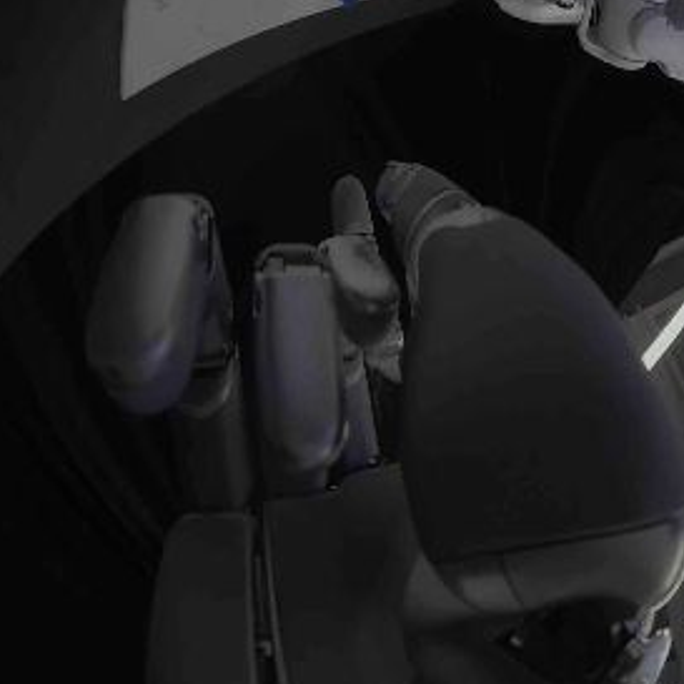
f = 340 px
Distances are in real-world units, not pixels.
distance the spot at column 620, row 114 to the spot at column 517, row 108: 37.9 cm
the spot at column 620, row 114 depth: 68.3 cm
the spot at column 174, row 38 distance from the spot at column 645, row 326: 352.8 cm
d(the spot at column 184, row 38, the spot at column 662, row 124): 133.5 cm
